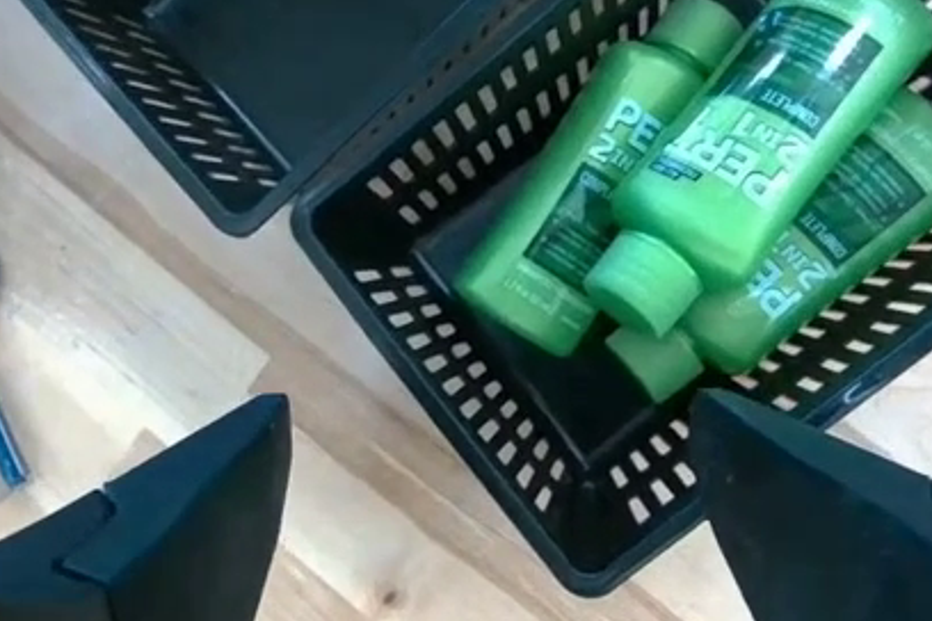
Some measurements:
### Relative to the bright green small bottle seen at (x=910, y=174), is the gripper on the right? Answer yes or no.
no

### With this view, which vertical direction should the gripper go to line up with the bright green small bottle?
up

